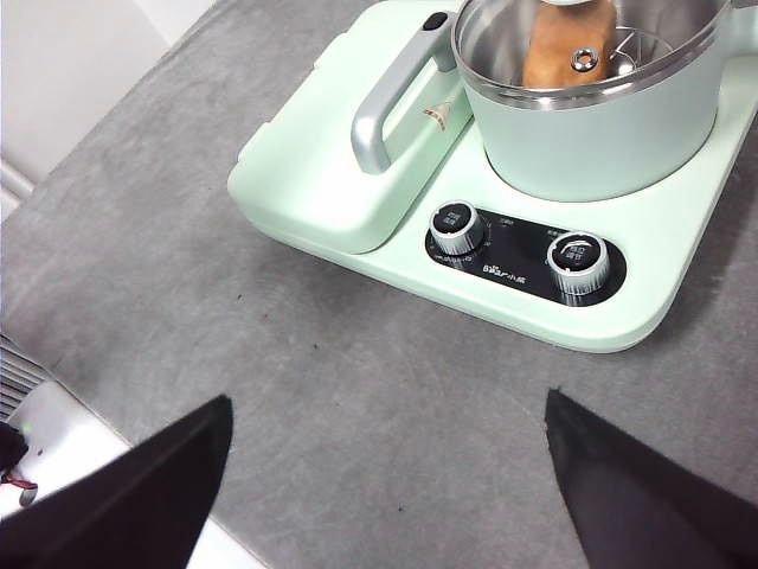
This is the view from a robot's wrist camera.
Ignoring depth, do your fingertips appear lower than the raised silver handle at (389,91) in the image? Yes.
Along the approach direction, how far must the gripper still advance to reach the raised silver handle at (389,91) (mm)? 295 millimeters.
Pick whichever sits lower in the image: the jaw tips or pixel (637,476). Pixel (637,476).
